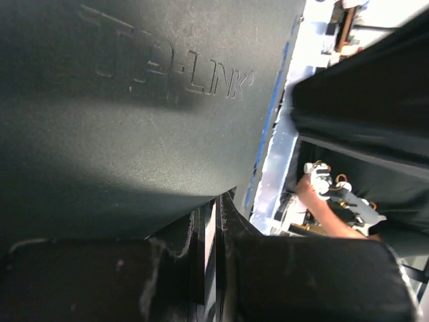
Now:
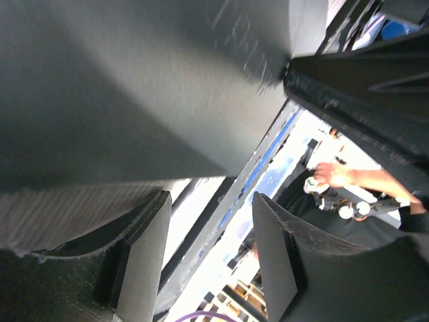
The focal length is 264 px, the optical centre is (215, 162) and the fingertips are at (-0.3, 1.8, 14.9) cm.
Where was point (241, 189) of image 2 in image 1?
[254, 165]
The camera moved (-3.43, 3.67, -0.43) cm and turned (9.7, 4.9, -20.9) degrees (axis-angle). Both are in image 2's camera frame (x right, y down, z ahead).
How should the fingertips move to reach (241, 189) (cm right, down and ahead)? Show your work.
In image 1: (254, 165)
Lens distortion: small
With the camera's turn undone = (254, 165) rotated by (-9.7, -4.9, 20.9) degrees = (220, 219)
Parallax in y = 219 − 189 = 30 px
Pixels from centre = 219 − 162 = 57 px
Depth = (focal length × move down − pixels from centre × move ahead) ÷ parallax = (264 × 3.67 − 57 × (-0.43)) ÷ 30 = (968.88 − (-24.51)) ÷ 30 = 993.39 ÷ 30 = 33.1 cm
Right of the camera = (x − centre x) × depth ÷ focal length = (241 − 215) × 33.1 ÷ 264 = 3.3 cm
Down from the camera = (y − centre y) × depth ÷ focal length = (189 − 162) × 33.1 ÷ 264 = 3.4 cm
Offset = (right, down, depth) − fingertips = (3.3, 3.4, 33.1) − (-0.3, 1.8, 14.9) = (3.6, 1.6, 18.2) cm
Between the fingers? no
